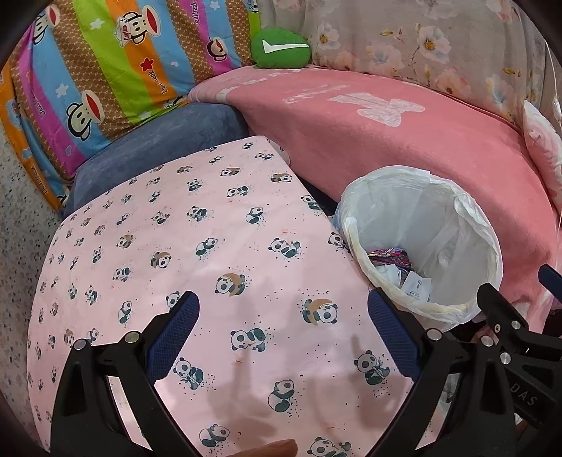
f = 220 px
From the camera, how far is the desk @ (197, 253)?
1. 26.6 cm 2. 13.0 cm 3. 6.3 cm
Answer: 1.
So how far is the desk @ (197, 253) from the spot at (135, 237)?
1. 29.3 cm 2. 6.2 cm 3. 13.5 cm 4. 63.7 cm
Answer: 3.
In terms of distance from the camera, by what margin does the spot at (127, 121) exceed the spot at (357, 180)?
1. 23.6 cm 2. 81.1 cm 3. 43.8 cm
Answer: 3.
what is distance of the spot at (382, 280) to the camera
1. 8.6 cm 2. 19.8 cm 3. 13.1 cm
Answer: 2.
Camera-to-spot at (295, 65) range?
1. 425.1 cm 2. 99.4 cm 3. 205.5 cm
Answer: 2.
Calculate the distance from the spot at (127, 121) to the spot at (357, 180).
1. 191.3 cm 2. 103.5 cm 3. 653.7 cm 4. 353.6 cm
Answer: 2.
